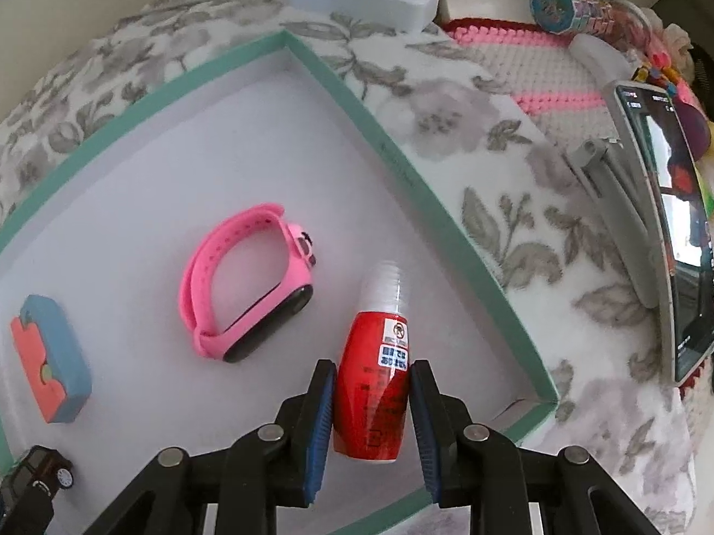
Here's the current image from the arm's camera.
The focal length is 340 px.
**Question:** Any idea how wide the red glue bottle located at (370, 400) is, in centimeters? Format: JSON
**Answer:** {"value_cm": 2.3}

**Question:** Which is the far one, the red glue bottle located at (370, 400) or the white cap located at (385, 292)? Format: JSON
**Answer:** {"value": "white cap"}

